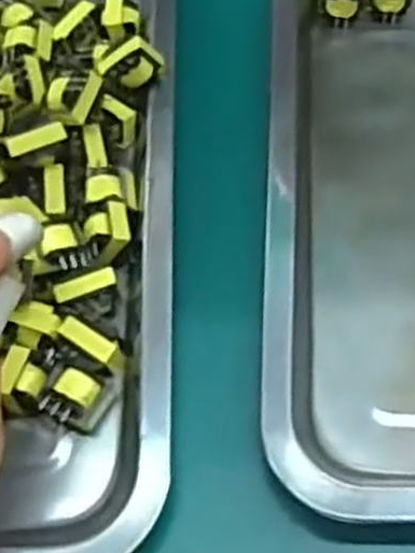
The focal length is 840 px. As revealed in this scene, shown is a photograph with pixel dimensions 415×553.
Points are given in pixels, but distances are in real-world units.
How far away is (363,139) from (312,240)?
6.4 cm

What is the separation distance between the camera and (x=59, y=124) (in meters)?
0.363

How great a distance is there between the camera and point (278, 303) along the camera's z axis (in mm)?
337

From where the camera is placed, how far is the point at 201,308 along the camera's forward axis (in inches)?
14.61

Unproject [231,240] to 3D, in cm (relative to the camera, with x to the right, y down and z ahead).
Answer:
(1.1, -1.7, 39.0)

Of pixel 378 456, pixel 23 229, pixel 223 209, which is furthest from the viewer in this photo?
pixel 223 209

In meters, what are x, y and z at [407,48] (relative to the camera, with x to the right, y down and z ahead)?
(0.103, -0.117, 0.415)

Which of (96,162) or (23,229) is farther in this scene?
(96,162)

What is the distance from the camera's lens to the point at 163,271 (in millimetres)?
348

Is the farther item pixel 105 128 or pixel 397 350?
pixel 105 128

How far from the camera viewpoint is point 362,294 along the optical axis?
358mm

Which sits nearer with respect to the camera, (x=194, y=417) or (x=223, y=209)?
(x=194, y=417)

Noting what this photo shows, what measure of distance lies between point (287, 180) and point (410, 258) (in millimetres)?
65

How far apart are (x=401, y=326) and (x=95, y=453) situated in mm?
133

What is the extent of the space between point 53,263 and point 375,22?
8.48 inches

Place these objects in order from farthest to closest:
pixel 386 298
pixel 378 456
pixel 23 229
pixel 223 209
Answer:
pixel 223 209
pixel 386 298
pixel 378 456
pixel 23 229

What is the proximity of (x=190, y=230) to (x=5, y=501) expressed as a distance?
13.8cm

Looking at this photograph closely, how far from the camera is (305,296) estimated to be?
1.166ft

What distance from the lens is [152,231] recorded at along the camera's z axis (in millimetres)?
359

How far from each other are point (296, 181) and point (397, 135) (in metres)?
0.068

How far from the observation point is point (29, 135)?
0.359 meters

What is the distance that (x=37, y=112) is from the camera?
0.371 m

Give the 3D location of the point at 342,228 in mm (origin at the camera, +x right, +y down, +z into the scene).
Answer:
(61, -22, 374)
